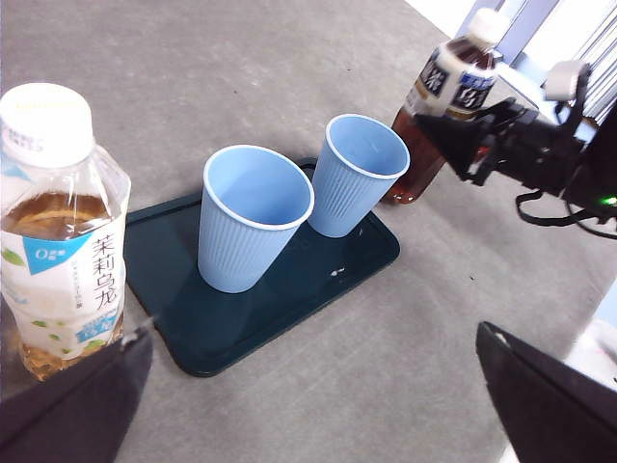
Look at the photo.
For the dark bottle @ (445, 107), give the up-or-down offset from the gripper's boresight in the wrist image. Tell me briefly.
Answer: 3.6 cm up.
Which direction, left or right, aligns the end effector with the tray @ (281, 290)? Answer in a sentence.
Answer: The answer is left.
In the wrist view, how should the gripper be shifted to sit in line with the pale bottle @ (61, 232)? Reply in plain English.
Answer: 10.5 cm left and 0.8 cm up in the end effector's frame.
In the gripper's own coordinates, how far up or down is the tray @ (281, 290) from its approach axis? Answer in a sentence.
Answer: The up/down move of the end effector in its own frame that lines it up with the tray @ (281, 290) is 11.6 cm down.
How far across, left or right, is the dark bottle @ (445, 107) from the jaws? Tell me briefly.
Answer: Just about 12.3 cm right.
